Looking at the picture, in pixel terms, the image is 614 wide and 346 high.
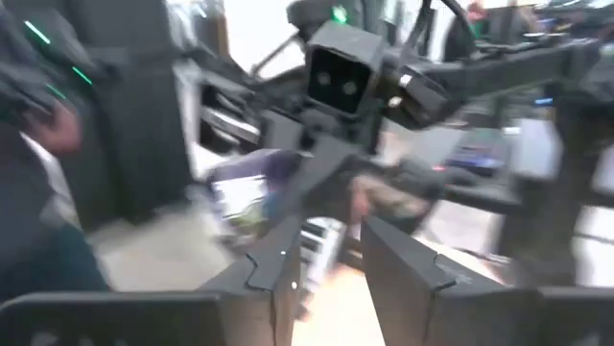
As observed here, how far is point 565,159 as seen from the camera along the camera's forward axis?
0.403m

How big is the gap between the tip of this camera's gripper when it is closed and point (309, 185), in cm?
7.0

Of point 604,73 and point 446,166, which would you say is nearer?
point 604,73

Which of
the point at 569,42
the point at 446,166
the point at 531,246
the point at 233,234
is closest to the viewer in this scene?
the point at 233,234

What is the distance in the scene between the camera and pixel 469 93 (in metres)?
0.296

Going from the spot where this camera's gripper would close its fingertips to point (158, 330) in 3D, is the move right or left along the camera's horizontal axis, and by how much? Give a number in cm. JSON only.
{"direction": "left", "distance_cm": 2.7}

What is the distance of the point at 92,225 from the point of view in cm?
205.8

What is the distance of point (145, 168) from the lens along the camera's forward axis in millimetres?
2194

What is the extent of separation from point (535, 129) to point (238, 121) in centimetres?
113.2

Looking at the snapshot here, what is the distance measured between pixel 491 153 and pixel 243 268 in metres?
1.105

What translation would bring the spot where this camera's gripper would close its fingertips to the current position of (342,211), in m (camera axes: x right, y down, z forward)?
(0.015, 0.006, 0.098)

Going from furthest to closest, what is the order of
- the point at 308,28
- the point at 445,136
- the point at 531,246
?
the point at 445,136
the point at 531,246
the point at 308,28

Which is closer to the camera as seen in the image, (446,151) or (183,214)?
(446,151)

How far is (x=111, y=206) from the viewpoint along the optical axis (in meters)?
2.103

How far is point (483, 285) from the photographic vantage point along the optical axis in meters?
0.060

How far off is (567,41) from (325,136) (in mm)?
306

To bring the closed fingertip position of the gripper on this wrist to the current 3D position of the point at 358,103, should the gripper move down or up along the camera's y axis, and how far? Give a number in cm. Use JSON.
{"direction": "up", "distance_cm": 6.6}

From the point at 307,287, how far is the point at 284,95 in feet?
1.621

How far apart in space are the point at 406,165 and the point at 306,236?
0.572 m

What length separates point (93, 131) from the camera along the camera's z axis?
187.5 cm

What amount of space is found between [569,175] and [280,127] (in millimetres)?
423

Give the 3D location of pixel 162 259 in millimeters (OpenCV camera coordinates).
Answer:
(-903, 538, 1974)

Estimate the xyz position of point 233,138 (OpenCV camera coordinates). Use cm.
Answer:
(-5.3, -2.8, 23.6)

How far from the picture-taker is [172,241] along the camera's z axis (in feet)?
7.064

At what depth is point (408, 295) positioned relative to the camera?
0.071 m

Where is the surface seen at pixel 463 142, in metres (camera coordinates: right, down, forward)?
(0.569, -0.117, 1.102)

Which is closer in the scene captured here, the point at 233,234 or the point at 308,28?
the point at 233,234
